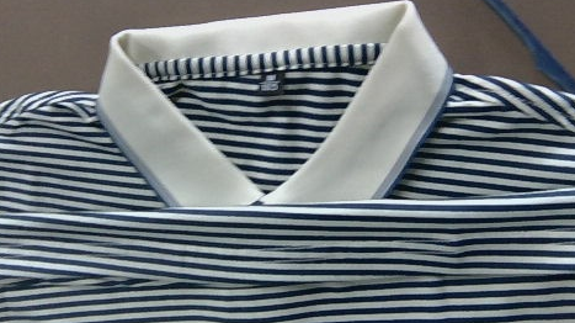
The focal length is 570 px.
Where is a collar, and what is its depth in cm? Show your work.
Location: (398, 104)
Opposite edges: (109, 129), (447, 93)
Size in the image = √((447 − 109)² + (129 − 93)²) = 340 px
Physical size ≈ 18.2 cm
Distance from the camera = focal length × physical size ÷ size in the image = 570 × 18.2 ÷ 340 = 30.5 cm
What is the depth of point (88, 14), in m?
0.330
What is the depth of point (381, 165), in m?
0.291
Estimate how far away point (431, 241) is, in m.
0.285
